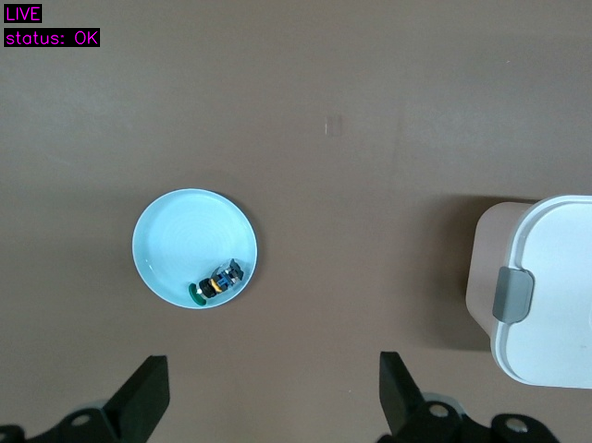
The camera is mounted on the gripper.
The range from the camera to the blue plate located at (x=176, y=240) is 547 mm.
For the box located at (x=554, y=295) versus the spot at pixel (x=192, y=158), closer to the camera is the box located at (x=554, y=295).
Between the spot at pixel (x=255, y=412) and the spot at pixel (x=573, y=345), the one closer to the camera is the spot at pixel (x=573, y=345).
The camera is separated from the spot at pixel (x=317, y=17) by 489 mm.
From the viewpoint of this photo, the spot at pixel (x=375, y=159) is 525 mm away.
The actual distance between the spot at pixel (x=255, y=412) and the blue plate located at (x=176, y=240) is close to 322 mm.
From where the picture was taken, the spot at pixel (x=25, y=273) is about 556 mm away.
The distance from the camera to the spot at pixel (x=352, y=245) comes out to 550 mm.
